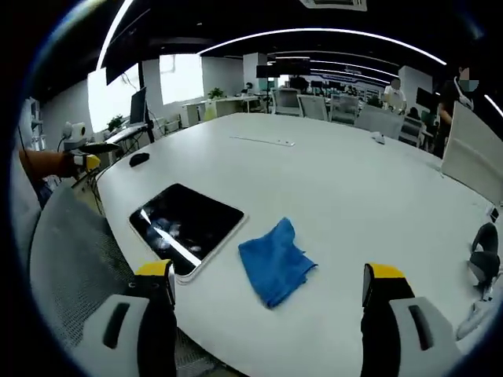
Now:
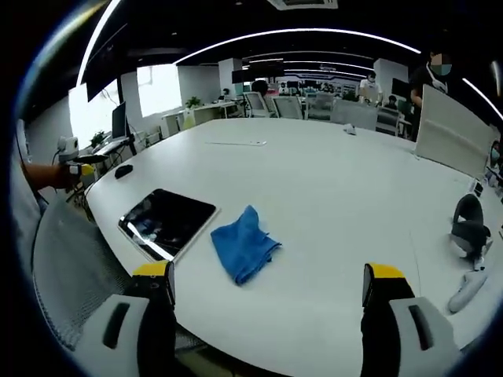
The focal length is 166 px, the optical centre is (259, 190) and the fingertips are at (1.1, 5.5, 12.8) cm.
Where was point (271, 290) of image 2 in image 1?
[305, 315]
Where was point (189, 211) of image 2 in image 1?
[212, 215]
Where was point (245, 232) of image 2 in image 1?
[281, 251]
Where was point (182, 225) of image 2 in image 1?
[205, 232]
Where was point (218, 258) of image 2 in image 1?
[247, 275]
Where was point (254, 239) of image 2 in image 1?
[289, 257]
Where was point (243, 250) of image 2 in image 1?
[277, 271]
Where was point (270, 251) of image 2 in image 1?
[306, 273]
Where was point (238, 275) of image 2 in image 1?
[271, 298]
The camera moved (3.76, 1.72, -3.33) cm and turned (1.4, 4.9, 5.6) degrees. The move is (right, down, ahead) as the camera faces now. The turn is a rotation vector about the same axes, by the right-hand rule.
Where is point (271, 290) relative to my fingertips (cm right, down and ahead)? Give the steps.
In image 1: (305, 315)
Lens distortion: too large to triangulate
Estimated depth ≈ 17.7 cm
Right of the camera ≈ 1.5 cm
Down from the camera ≈ 12.3 cm
Offset = (right, down, depth) − fingertips = (1.5, 12.3, 17.7) − (1.1, 5.5, 12.8) = (0.4, 6.8, 4.9) cm
If I closed now, would that point be between the fingertips? no
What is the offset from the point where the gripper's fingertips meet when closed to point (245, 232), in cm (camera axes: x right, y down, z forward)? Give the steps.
In image 1: (281, 251)
Lens distortion: small
Without the rotation = (281, 251) rotated by (-1.4, -4.9, -5.6) degrees = (273, 253)
Shift in x = 273 − 245 = 28 px
Pixels from centre = 273 − 259 = 14 px
Depth = (focal length × move right − pixels from centre × move ahead) / shift = (166 × 3.76 − 14 × (-3.33)) / 28 = (624.16 − (-46.62)) / 28 = 670.78 / 28 = 24.0 cm
Right of the camera ≈ -2.1 cm
Down from the camera ≈ 6.3 cm
Offset = (right, down, depth) − fingertips = (-2.1, 6.3, 24.0) − (1.1, 5.5, 12.8) = (-3.2, 0.8, 11.2) cm
If I closed now, would that point be between the fingertips? no
